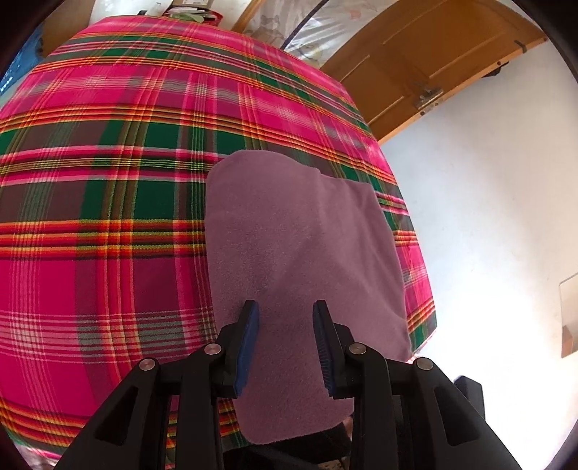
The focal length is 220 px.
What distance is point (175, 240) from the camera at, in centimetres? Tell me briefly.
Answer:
Point (175, 240) is at a depth of 15 cm.
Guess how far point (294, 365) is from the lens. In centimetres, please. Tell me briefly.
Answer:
The estimated depth of point (294, 365) from the camera is 13 cm.
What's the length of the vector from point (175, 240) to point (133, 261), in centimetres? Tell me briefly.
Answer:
distance from point (175, 240) to point (133, 261) is roughly 4 cm
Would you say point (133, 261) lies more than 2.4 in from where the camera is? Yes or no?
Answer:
Yes.
